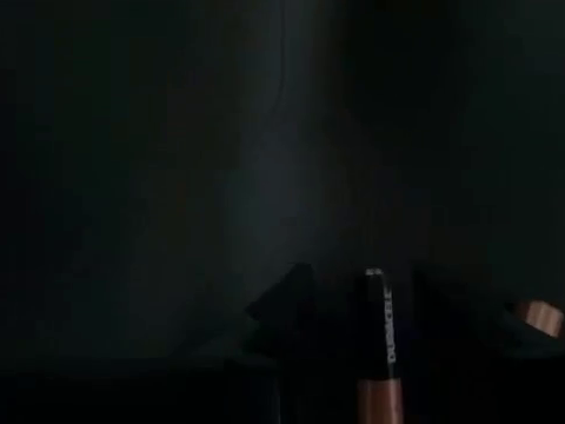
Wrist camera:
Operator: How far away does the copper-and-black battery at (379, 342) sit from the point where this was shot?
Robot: 0.119 m
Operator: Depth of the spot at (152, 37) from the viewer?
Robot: 0.167 m
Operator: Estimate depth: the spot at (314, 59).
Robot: 0.157 m
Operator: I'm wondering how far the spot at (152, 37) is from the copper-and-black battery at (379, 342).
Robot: 0.151 m
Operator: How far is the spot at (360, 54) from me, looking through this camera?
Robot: 0.155 m
